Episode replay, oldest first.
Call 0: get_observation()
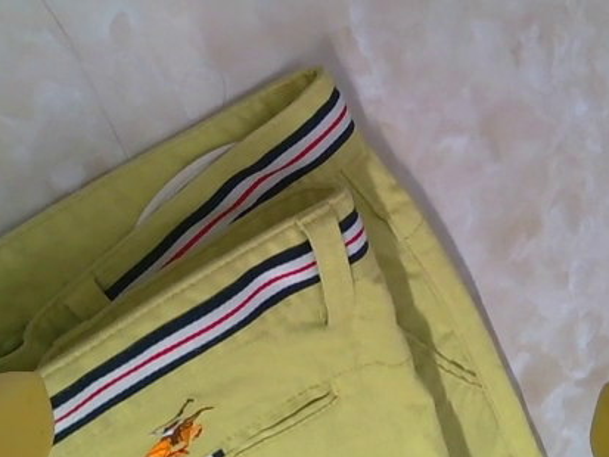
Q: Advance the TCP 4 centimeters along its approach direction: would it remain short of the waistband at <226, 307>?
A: yes
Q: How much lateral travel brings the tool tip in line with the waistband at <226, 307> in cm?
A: Measured sideways from the fingers, the position of the waistband at <226, 307> is 3.2 centimeters left.
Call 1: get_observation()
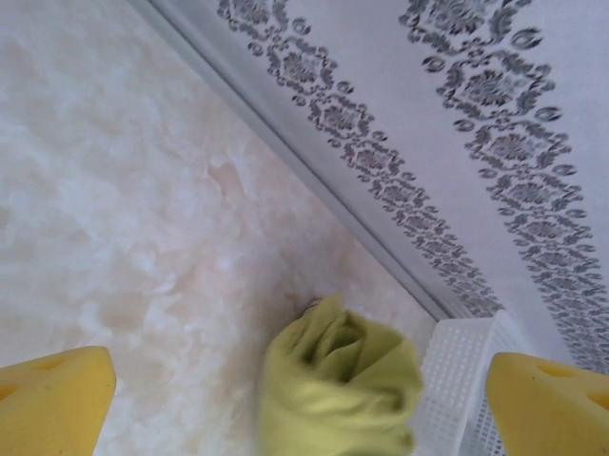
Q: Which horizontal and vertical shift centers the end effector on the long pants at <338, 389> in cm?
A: For a straight-on approach to the long pants at <338, 389>, shift the end effector 3.0 centimeters right and 17.4 centimeters down.
